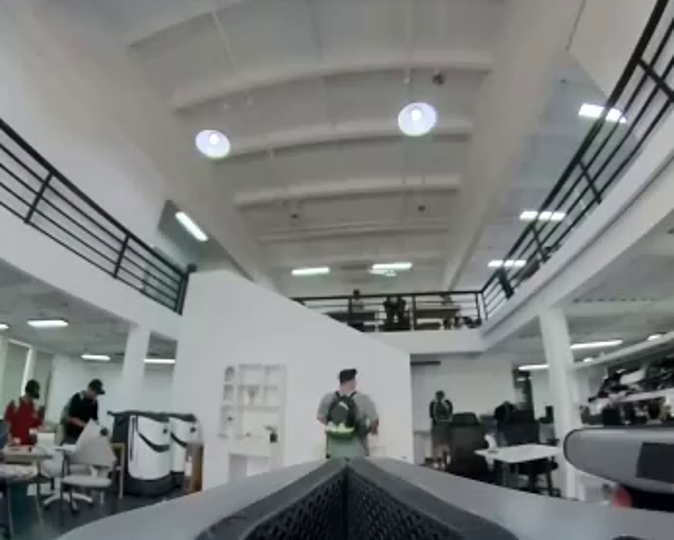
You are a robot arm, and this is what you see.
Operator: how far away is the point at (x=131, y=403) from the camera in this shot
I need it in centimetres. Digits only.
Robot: 330.4
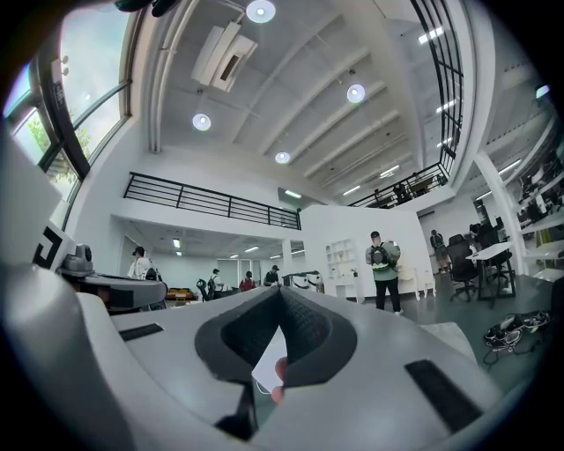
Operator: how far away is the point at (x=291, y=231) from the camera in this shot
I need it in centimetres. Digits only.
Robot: 494.7
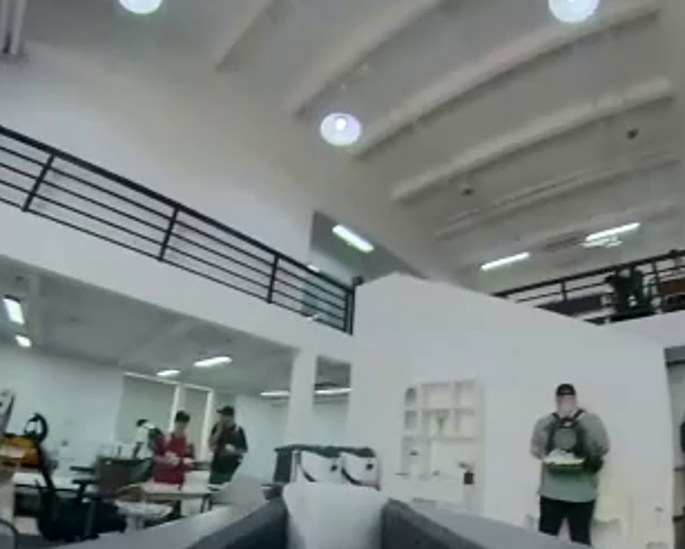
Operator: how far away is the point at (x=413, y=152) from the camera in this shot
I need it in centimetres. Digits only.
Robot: 600.7
